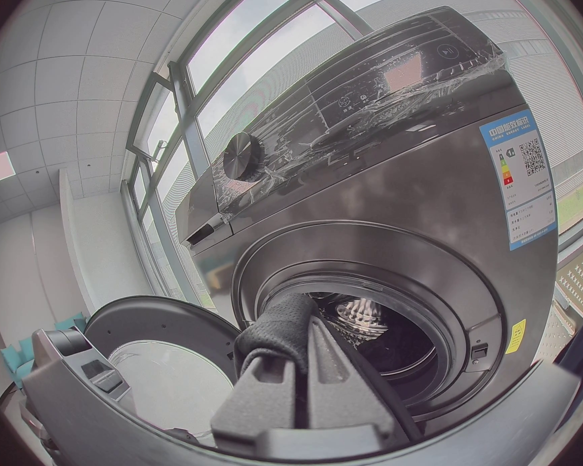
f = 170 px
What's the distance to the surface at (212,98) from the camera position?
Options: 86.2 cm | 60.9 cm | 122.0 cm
122.0 cm
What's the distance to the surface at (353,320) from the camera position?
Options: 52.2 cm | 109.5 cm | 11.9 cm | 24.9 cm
52.2 cm
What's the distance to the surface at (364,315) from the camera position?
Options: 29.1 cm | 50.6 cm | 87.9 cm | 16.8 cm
50.6 cm
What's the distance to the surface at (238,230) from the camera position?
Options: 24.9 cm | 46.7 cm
24.9 cm
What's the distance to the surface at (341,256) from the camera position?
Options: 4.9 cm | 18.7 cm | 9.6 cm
18.7 cm
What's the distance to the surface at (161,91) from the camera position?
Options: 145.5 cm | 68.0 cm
145.5 cm
